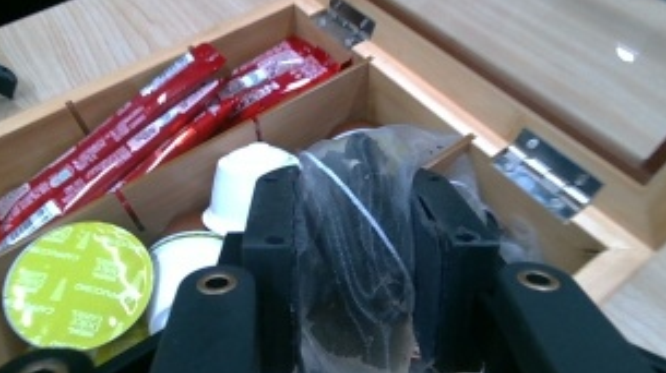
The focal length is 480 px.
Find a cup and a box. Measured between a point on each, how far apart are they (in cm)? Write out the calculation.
Cup: pixel (254, 160), depth ~ 20.7 cm
Box: pixel (485, 73), depth ~ 21.3 cm
Offset across the image ~ 11.1 cm
Depth offset = 21.3 - 20.7 = 0.6 cm
Straight-line distance = sqrt(offset across the image**2 + depth offset**2) = sqrt(11.1**2 + 0.6**2) = 11.1 cm
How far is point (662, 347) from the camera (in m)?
0.22
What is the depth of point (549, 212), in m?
0.19
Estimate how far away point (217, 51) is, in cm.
25.3
